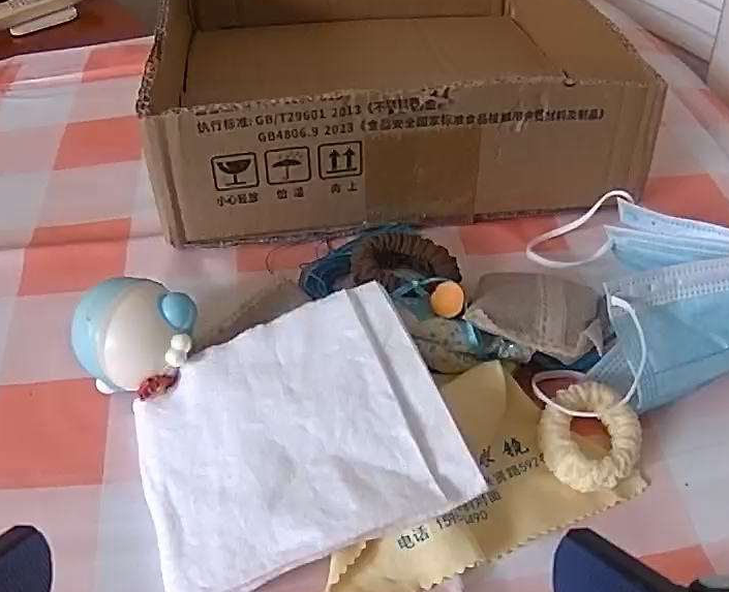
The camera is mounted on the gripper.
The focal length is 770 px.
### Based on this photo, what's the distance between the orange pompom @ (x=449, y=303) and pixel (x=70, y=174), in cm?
25.4 centimeters

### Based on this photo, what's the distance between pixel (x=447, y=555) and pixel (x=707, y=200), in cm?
27.7 centimeters

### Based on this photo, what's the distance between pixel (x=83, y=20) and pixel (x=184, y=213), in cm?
50.7 centimeters

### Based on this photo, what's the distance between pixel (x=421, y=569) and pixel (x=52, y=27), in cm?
71.1 centimeters

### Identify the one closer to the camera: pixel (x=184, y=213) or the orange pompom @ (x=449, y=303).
the orange pompom @ (x=449, y=303)

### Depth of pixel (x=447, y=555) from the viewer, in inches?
9.7 inches

